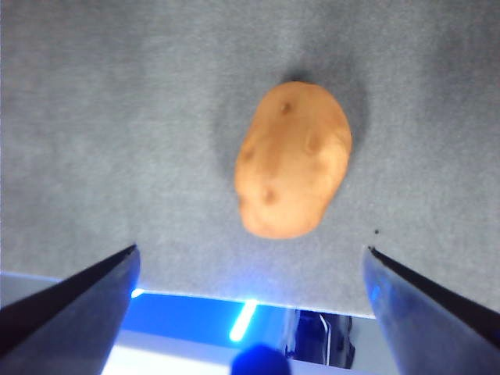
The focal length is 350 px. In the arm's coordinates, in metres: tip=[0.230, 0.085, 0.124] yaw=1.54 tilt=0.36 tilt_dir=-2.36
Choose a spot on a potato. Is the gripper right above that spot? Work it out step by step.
Potato: at (292, 159)
Where the gripper would land: (285, 219)
Gap right in the picture ≈ 0.004 m
Gap up in the picture ≈ 0.034 m
Picture right, in the arm's axes = (cos(yaw), sin(yaw)) = (cos(1.54), sin(1.54)) = (0.031, 1.000)
Picture up, in the arm's axes = (-sin(yaw), cos(yaw)) = (-1.000, 0.031)
Move = gap right × picture right + gap up × picture up = 0.004 × (0.031, 1.000) + 0.034 × (-1.000, 0.031) = (-0.034, 0.005) m
New position = tip + move = (0.230, 0.085) + (-0.034, 0.005) = (0.196, 0.090) m
Distance to move = √((-0.034)² + 0.005²) = 0.034 m
Lined up (within 0.02 m)? 0.034 ≥ 0.02, so no
